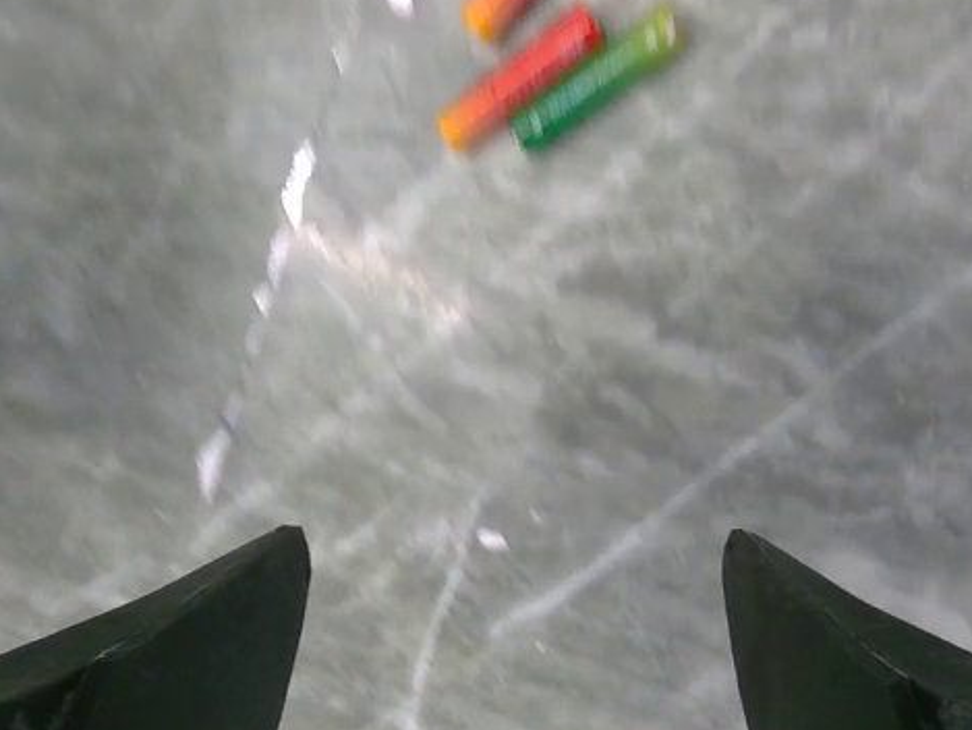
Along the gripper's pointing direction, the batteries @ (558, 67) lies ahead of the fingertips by 10.2 cm.
